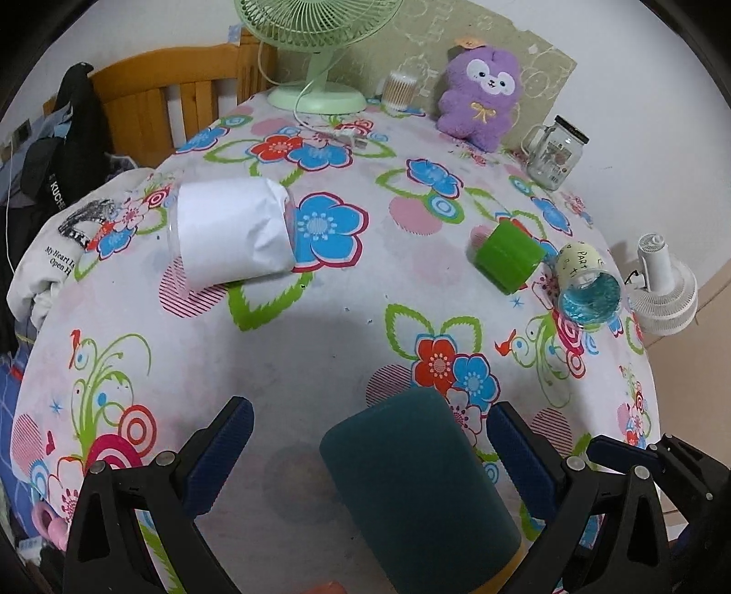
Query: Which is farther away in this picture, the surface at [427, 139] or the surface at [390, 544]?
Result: The surface at [427, 139].
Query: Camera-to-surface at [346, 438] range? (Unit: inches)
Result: 4.5 inches.
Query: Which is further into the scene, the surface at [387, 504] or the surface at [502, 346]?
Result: The surface at [502, 346].
